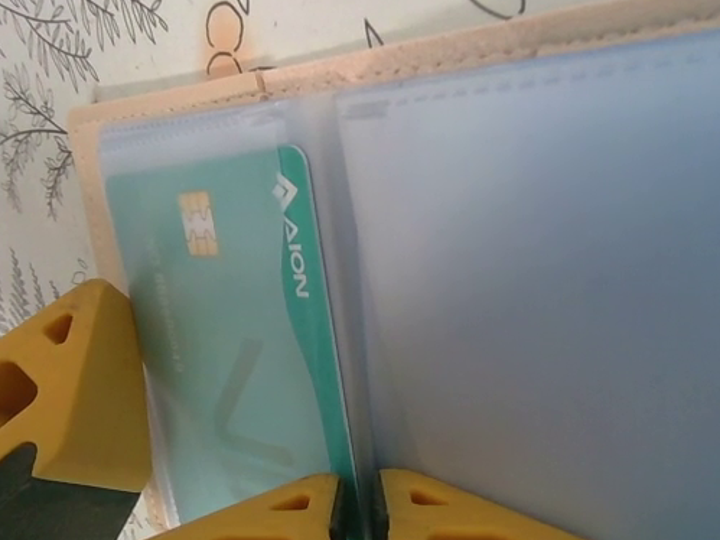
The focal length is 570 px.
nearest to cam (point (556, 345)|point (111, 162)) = point (556, 345)
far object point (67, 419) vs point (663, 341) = point (67, 419)
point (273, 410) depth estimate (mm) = 100
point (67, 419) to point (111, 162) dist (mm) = 51
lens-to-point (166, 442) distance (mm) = 128
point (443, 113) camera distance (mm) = 70
